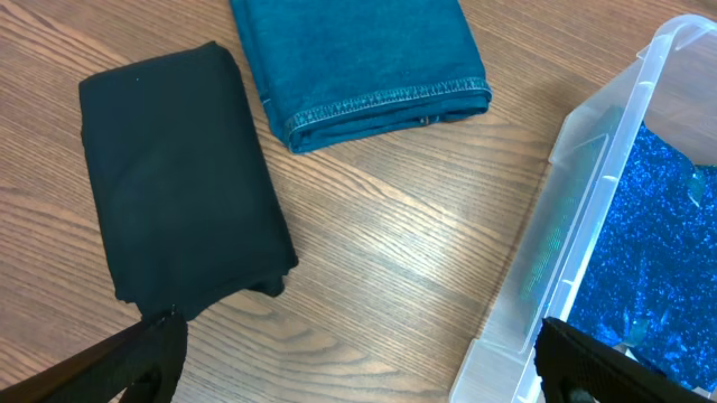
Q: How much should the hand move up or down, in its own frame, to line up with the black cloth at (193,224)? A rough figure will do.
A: 0.08 m down.
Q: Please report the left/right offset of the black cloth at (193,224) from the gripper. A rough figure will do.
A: 0.14 m to the left.
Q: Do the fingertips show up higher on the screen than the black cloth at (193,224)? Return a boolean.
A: False.
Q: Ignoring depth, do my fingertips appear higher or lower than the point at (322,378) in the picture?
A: Higher.
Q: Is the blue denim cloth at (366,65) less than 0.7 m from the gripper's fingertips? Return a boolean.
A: True
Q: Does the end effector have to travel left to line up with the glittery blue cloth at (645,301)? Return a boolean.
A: False
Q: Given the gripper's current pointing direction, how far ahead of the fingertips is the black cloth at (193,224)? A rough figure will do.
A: ~0.20 m.
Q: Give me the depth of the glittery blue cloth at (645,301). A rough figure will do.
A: ~0.37 m.
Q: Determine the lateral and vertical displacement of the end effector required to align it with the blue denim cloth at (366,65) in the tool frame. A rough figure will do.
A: 0.01 m to the right / 0.04 m up.
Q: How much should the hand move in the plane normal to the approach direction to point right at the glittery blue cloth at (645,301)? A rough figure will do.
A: 0.29 m to the right / 0.18 m down.
